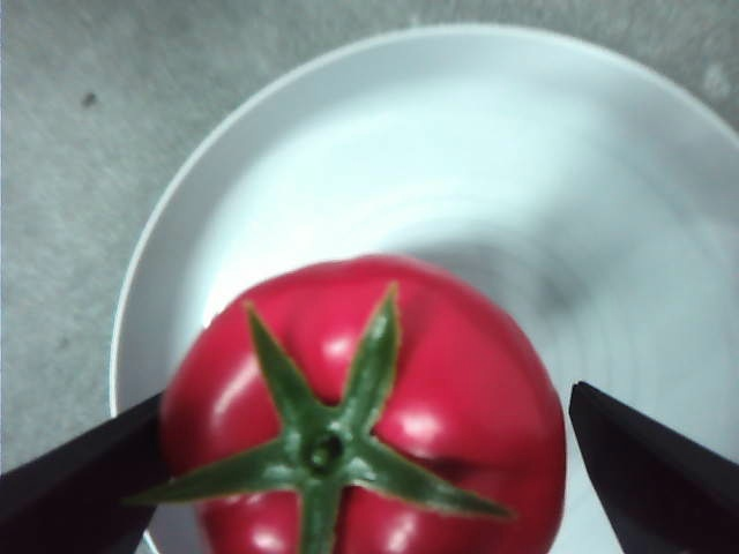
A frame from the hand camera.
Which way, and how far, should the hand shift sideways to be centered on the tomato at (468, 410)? Taken left-right from the claw, the tomato is located 0.013m to the right.
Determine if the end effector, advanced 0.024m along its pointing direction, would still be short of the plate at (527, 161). yes
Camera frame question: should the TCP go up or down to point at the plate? Going by the hand-eye camera, the hand must shift toward the plate up.
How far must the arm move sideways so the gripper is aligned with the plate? Taken left-right from the claw, the plate is located 0.041m to the right.
